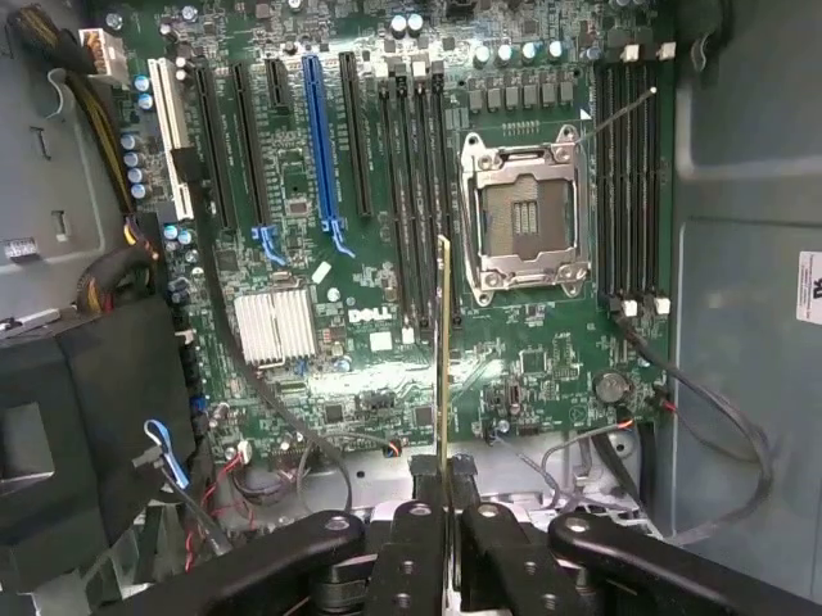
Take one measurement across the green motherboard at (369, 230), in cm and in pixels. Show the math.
Physical size ≈ 30.5 cm
Endpoints: (165, 230), (669, 230)
Size in the image = 669 − 165 = 504 px
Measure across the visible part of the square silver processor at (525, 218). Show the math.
Physical size ≈ 8.3 cm
Endpoints: (519, 147), (532, 286)
Size in the image = √((532 − 519)² + (286 − 147)²) = 140 px
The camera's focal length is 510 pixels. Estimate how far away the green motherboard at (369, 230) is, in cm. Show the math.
Depth = focal length × physical size ÷ size in the image = 510 × 30.5 ÷ 504 = 30.9 cm
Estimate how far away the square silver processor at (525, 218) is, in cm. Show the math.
Depth = focal length × physical size ÷ size in the image = 510 × 8.3 ÷ 140 = 30.2 cm
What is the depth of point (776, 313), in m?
0.23
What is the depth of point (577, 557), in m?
0.09
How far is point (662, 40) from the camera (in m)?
0.29
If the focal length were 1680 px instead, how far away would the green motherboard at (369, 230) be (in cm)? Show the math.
Depth = focal length × physical size ÷ size in the image = 1680 × 30.5 ÷ 504 = 101.7 cm
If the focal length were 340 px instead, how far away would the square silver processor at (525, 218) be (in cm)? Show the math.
Depth = focal length × physical size ÷ size in the image = 340 × 8.3 ÷ 140 = 20.2 cm
